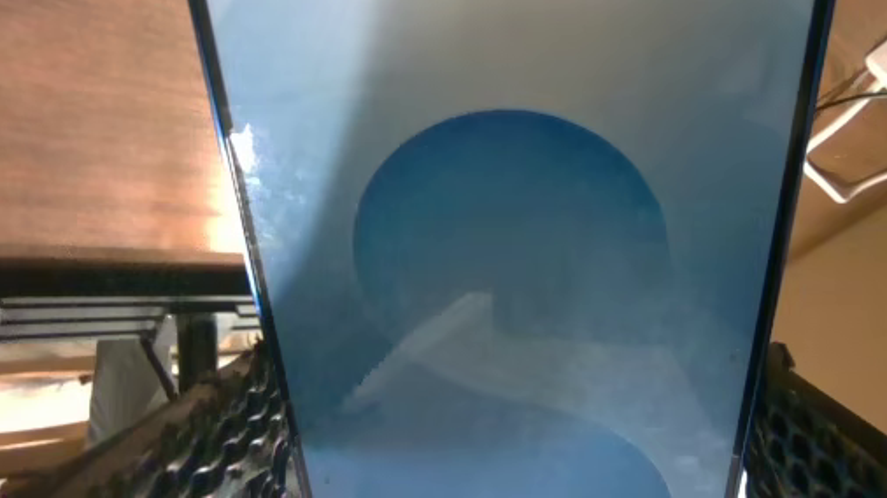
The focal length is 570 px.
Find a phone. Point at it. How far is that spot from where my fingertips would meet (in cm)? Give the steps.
Where the fingertips would meet: pixel (520, 385), depth ~ 9.5 cm
Phone: pixel (512, 44), depth ~ 7.1 cm
Forward = object depth - fingertip depth = 7.1 - 9.5 = -2.4 cm
Right of the fingertips ~ -0.1 cm
Down from the fingertips ~ -5.1 cm
Total distance = sqrt(forward**2 + right**2 + down**2) = sqrt((-2.4)**2 + (-0.1)**2 + (-5.1)**2) = 5.6 cm
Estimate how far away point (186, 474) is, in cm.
6.4
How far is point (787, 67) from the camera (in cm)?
7.0
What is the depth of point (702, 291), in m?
0.081
